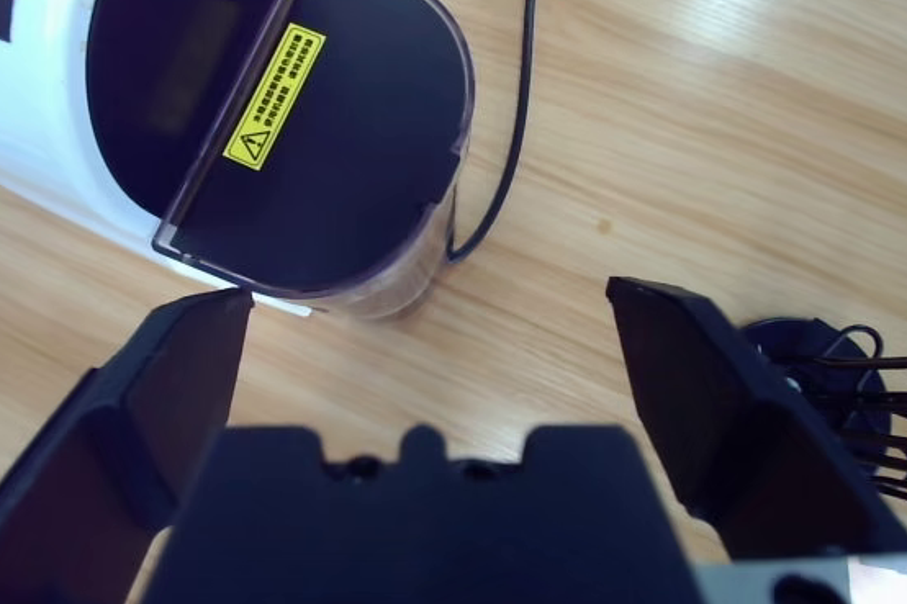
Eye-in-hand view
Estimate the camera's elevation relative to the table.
The camera is at 30 centimeters.

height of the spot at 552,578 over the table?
It's 25 centimeters up.

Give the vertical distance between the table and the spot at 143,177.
It's 18 centimeters up.

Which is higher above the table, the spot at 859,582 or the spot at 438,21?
The spot at 859,582 is higher.

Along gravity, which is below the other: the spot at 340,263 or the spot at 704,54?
The spot at 704,54 is lower.

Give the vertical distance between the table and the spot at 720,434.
Its height is 22 centimeters.

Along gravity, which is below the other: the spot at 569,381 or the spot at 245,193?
The spot at 569,381 is lower.

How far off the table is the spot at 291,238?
Its height is 17 centimeters.

